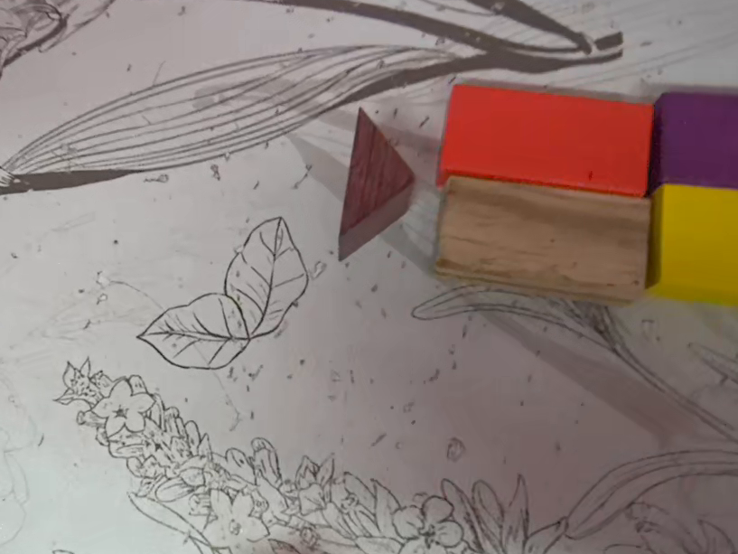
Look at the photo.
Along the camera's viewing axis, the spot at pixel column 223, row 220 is 22.3 cm out.
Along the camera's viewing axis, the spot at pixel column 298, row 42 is 24.1 cm out.
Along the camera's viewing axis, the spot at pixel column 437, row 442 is 20.9 cm out.
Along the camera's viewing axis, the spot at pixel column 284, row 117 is 23.3 cm out.
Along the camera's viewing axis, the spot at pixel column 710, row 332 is 22.3 cm out.
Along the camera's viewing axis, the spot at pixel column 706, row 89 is 24.2 cm out.
